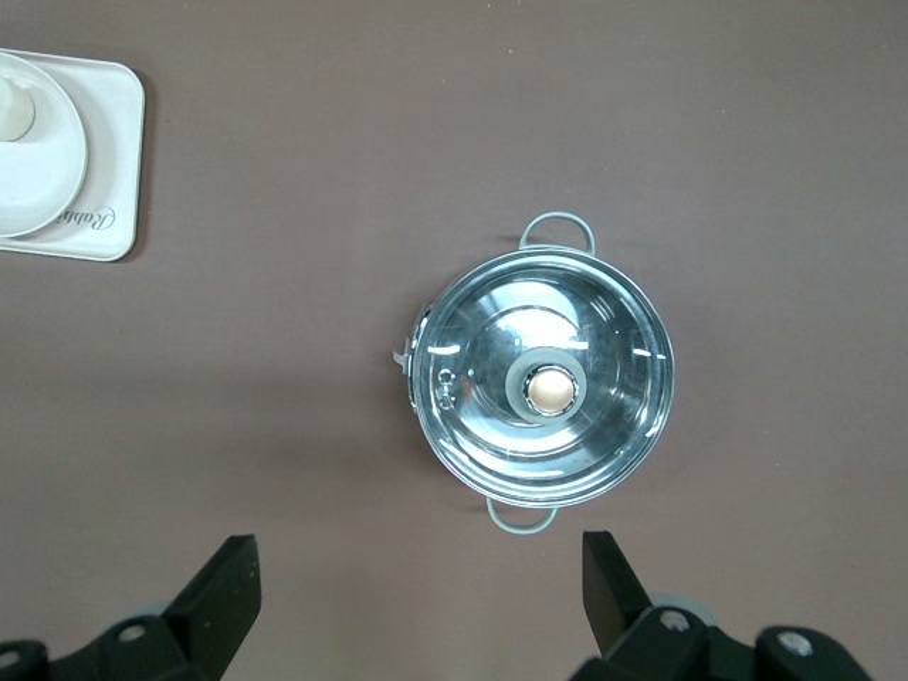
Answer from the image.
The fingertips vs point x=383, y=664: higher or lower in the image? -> In the image, the fingertips appear higher than point x=383, y=664.
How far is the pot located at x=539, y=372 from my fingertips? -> The fingertips are 29.7 centimetres from the pot located at x=539, y=372.
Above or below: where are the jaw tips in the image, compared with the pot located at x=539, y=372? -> The jaw tips appear below the pot located at x=539, y=372 in the image.
